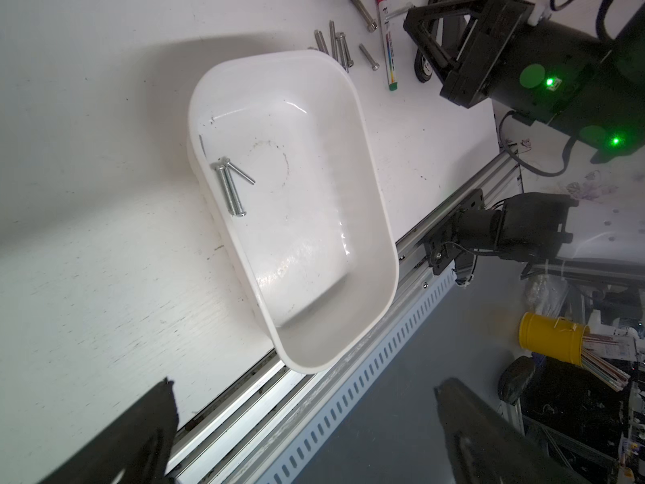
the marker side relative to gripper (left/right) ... right
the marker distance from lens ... 14.1 inches
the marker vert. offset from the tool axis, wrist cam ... up by 5.6 inches
